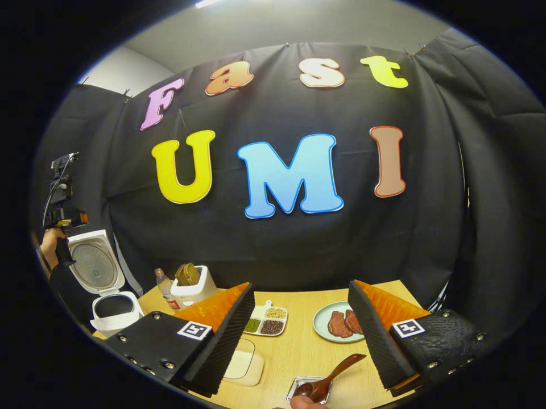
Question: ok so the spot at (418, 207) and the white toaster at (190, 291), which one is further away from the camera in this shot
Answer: The spot at (418, 207).

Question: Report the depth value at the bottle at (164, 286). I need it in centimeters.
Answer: 49.5 cm or so.

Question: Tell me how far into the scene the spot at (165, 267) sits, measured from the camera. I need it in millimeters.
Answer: The spot at (165, 267) sits about 769 mm away.

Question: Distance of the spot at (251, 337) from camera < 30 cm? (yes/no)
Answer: no

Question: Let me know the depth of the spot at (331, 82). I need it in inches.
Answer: The spot at (331, 82) sits about 23.4 in away.

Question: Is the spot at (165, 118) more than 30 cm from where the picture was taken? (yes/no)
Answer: yes

